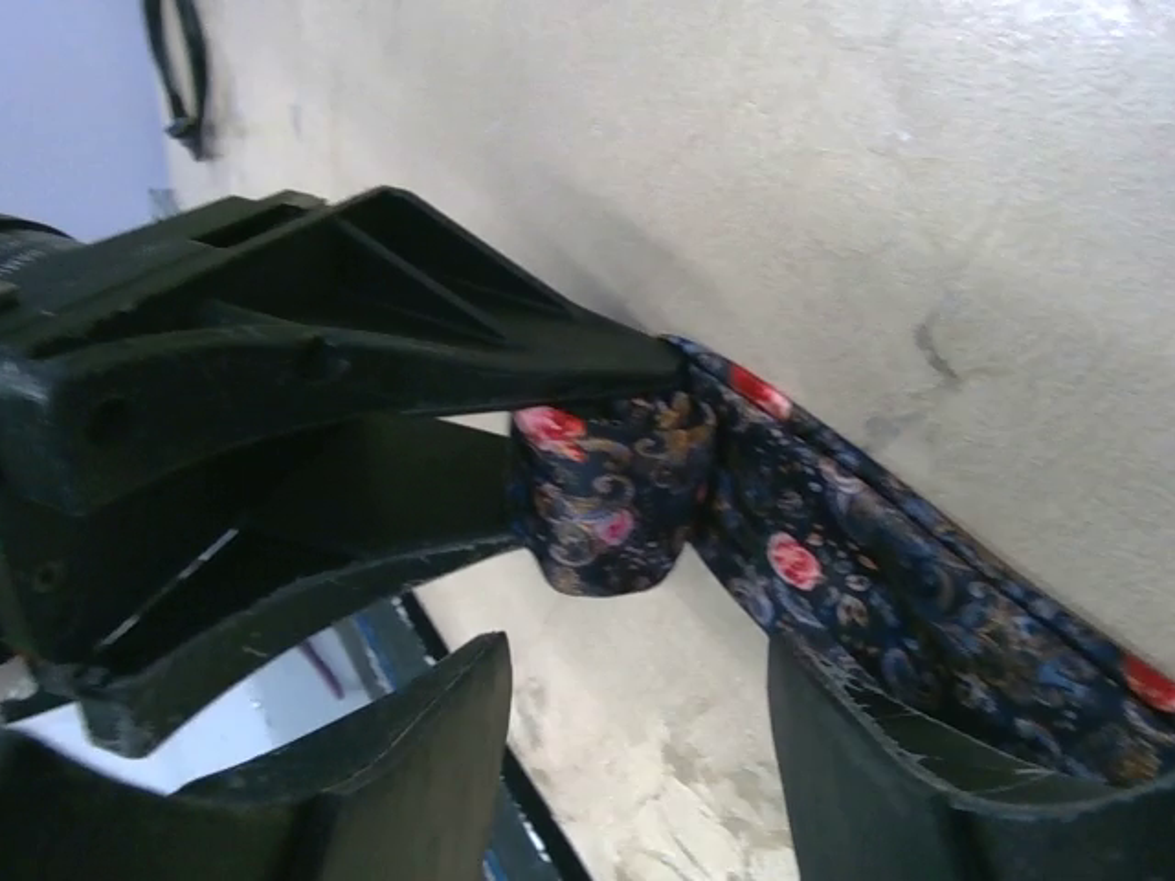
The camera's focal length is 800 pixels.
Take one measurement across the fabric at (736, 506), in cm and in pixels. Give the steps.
Real span ~ 11.3 cm
Edge pixels: (512, 425), (1114, 644)
Apparent span = sqrt((1114 - 512)**2 + (644 - 425)**2) = 641 px
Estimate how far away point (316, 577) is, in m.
0.160
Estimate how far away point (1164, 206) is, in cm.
10.3
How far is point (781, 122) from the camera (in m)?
0.149
